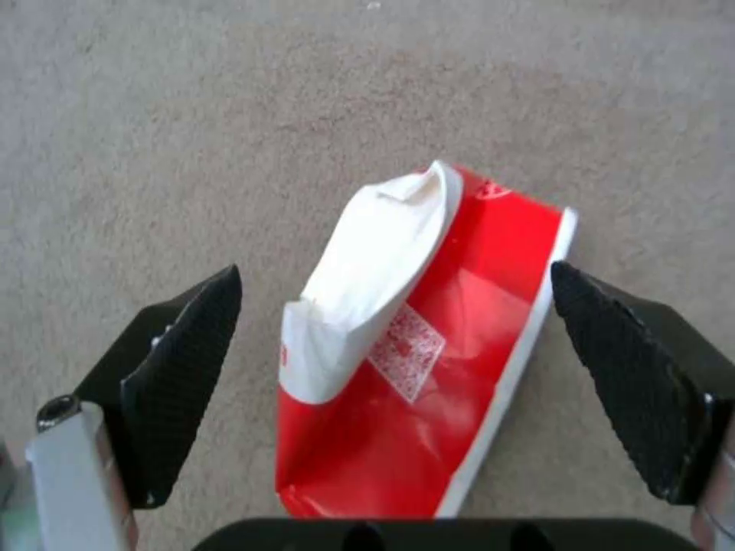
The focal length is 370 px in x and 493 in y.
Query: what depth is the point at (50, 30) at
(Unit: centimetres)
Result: ~28.5 cm.
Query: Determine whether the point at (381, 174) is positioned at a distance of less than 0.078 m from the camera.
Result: No.
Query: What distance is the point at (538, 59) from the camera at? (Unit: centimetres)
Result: ~20.6 cm.
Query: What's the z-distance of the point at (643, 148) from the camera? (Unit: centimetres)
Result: ~17.8 cm.
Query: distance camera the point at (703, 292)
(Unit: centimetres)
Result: ~15.2 cm.
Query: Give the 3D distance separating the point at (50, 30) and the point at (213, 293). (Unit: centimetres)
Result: ~31.0 cm.
